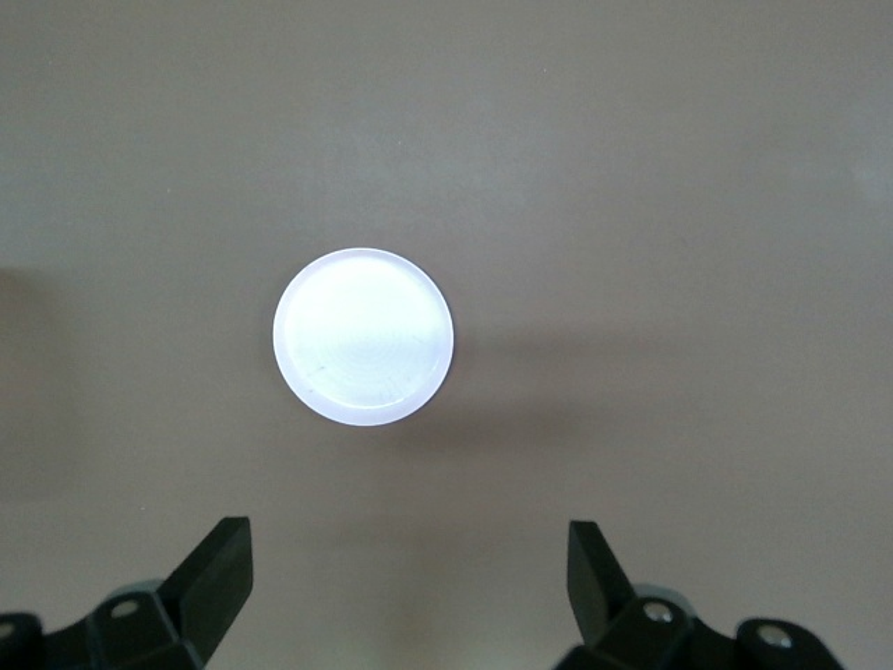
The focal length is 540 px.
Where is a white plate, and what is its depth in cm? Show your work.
Position in the image: (360, 324)
Edge pixels: (274, 337), (452, 337)
Size in pixels = 452 − 274 = 178 px
True size ≈ 18.2 cm
Depth = focal length × true size ÷ size in pixels = 540 × 18.2 ÷ 178 = 55.2 cm
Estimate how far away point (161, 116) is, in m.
0.533
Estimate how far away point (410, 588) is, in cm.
60.4
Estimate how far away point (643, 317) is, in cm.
55.9
